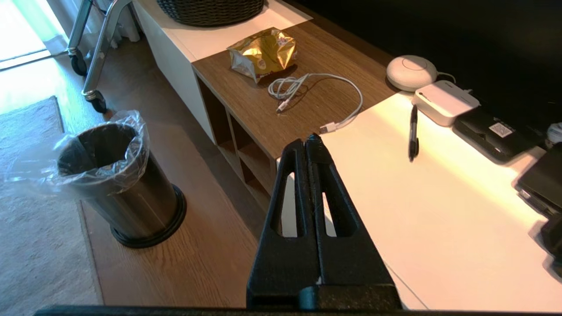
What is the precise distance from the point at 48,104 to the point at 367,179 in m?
1.469

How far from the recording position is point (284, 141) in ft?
1.703

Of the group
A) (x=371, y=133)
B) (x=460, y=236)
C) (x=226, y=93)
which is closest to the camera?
(x=460, y=236)

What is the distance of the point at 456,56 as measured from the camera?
0.597 meters

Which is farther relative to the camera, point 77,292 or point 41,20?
point 41,20

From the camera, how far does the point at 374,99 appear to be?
0.582 m

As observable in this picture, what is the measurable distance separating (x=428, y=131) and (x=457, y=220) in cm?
18.2

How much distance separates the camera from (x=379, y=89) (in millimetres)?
604

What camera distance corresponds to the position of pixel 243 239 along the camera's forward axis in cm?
82.7

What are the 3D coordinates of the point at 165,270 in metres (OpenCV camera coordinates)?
(-0.322, 0.307, 0.779)

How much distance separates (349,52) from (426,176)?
38.2 cm

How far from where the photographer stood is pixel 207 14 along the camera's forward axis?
0.759 m

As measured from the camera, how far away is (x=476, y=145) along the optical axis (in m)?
0.495

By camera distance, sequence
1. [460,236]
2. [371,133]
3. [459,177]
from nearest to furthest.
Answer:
1. [460,236]
2. [459,177]
3. [371,133]

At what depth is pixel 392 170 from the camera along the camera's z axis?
47.1 centimetres

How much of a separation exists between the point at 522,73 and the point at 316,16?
525 mm

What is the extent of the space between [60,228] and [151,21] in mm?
705

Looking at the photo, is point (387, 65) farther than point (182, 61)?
No

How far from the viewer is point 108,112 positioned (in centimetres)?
122.3

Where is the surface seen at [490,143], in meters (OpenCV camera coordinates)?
(0.349, -0.026, 0.467)

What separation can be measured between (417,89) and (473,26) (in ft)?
0.501

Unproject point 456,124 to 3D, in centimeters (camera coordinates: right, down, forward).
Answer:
(32.0, -6.4, 51.2)

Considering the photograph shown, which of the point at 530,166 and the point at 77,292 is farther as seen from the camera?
the point at 77,292
